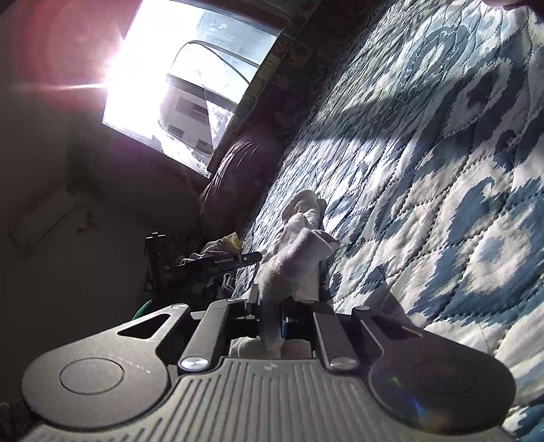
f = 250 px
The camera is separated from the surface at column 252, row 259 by 0.41 m.
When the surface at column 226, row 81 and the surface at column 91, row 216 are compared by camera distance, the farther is the surface at column 91, row 216.
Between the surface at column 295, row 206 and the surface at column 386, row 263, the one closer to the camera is the surface at column 386, row 263.
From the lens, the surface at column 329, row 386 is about 0.05 m away.
